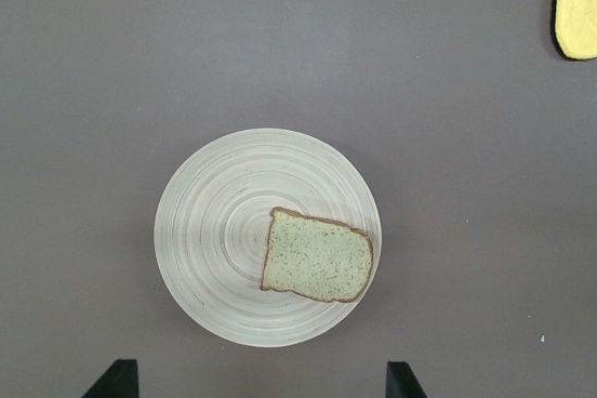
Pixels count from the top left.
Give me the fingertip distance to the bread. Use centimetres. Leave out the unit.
38.8
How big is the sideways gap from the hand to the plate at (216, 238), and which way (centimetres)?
9.1 left
